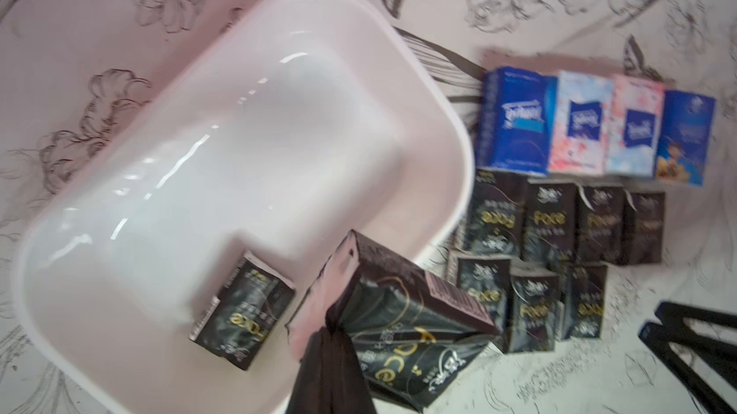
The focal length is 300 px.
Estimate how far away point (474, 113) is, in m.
0.250
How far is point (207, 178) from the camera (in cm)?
21.6
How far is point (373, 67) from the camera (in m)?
0.204
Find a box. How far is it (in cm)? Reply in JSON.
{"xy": [243, 141], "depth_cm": 21.9}
